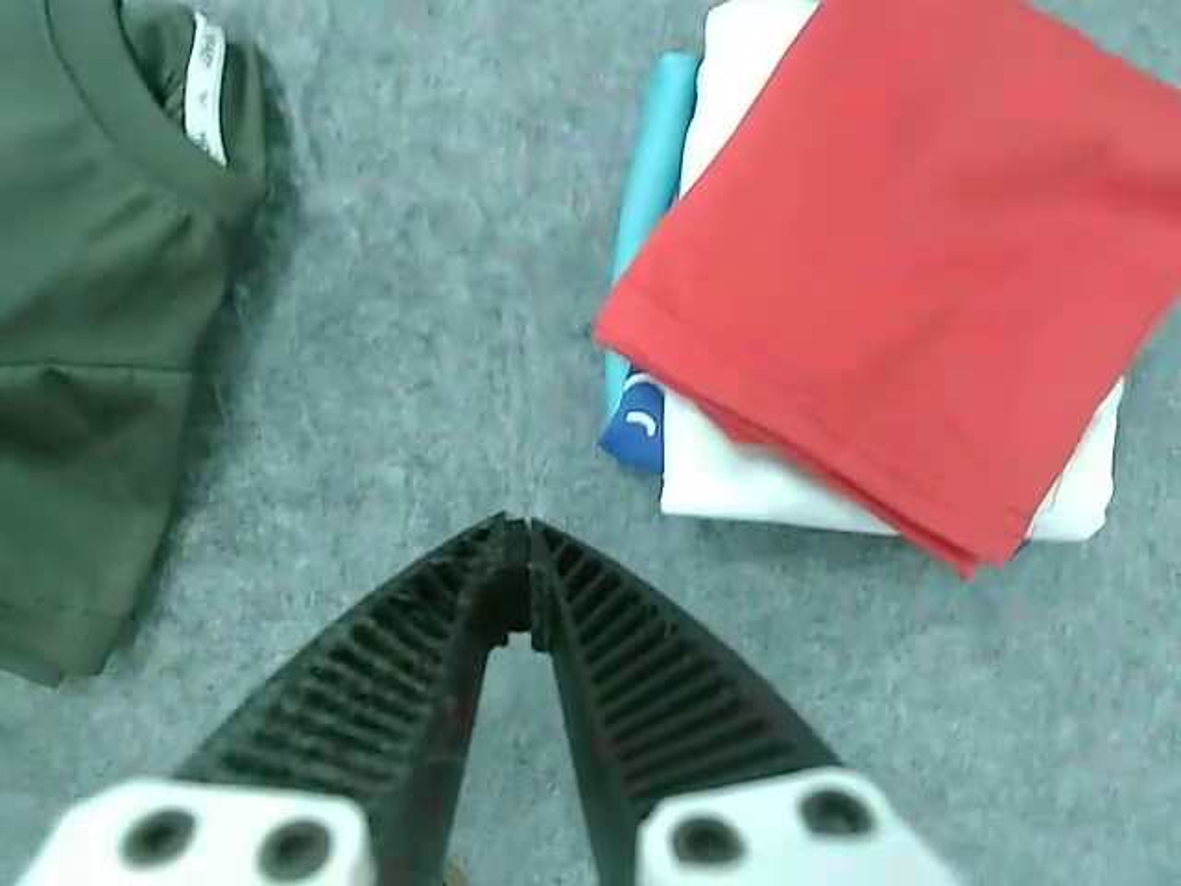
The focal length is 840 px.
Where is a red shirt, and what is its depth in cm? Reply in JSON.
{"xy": [903, 257], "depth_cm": 26.5}
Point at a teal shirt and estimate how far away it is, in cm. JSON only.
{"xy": [652, 185], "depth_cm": 30.3}
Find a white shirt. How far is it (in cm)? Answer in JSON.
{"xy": [777, 493], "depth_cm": 27.7}
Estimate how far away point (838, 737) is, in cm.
32.3
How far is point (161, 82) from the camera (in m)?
0.269
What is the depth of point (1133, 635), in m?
0.350
